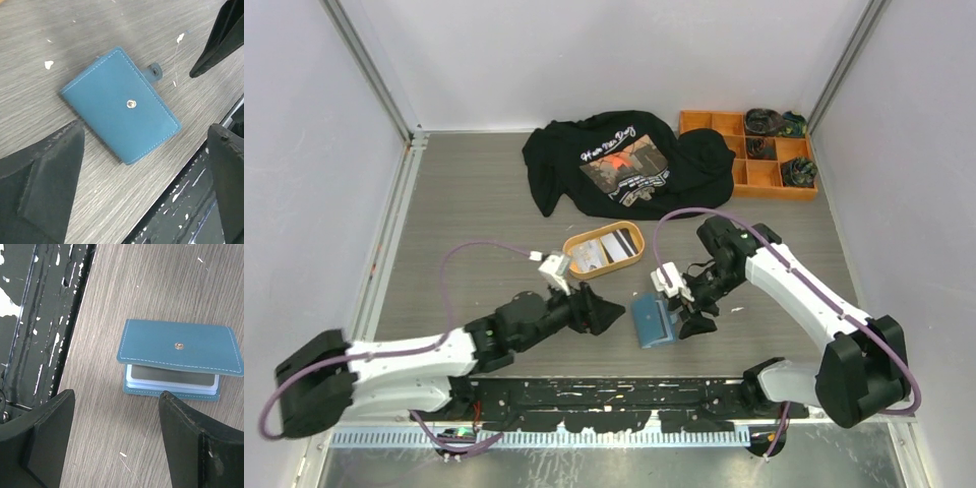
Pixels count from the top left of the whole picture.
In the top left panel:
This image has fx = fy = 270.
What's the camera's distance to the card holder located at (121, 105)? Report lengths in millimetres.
256 mm
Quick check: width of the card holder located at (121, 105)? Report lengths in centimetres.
10.2 cm
